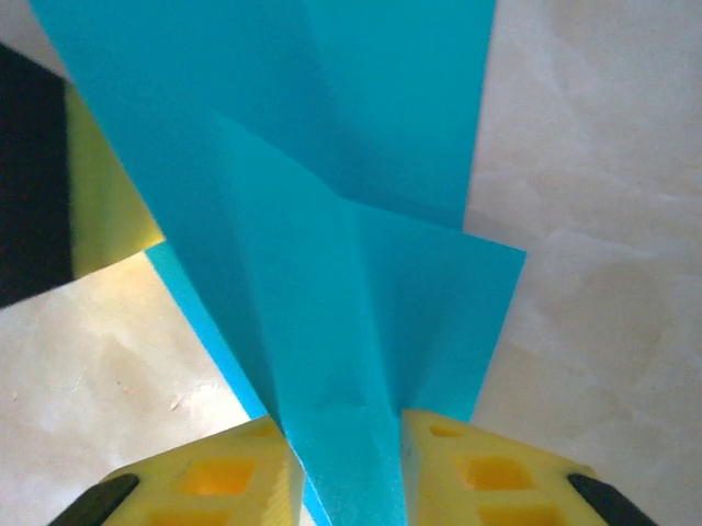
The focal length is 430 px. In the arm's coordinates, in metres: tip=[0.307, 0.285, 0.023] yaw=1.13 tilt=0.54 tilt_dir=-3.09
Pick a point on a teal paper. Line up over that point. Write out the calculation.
Teal paper: pixel (257, 119)
Spot straight below the gripper: (354, 430)
Error right in the picture ≈ -0.024 m
Error up in the picture ≈ 0.070 m
Picture right, in the arm's axes = (cos(yaw), sin(yaw)) = (cos(1.13), sin(1.13)) = (0.427, 0.904)
Picture up, in the arm's axes = (-sin(yaw), cos(yaw)) = (-0.904, 0.427)
Move = error right * picture right + error up * picture up = -0.024 * (0.427, 0.904) + 0.070 * (-0.904, 0.427) = (-0.074, 0.008) m
New position = tip + move = (0.307, 0.285) + (-0.074, 0.008) = (0.233, 0.293) m
Distance to move = sqrt((-0.074)^2 + 0.008^2) = 0.074 m
Lined up before moving (within 0.02 m)? 0.074 >= 0.02, so no
